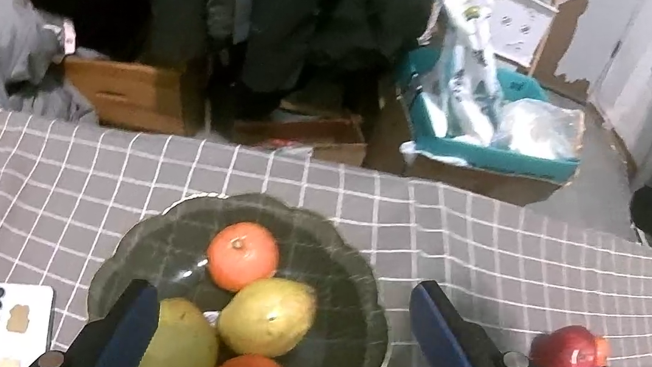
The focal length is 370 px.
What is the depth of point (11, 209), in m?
0.344
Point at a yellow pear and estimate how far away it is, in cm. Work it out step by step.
Pixel: (266, 319)
Endpoints: (221, 312), (313, 321)
Size in pixels = sqrt((313 - 221)**2 + (321 - 312)**2) = 92 px
Real size ~ 7.1 cm
Distance = focal length * real size / size in pixels = 370 * 7.1 / 92 = 28.6 cm
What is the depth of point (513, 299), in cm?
34.8
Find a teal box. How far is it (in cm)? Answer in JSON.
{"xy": [516, 86], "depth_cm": 71.8}
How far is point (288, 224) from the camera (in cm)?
35.1
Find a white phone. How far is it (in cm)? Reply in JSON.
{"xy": [16, 333], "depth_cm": 25.8}
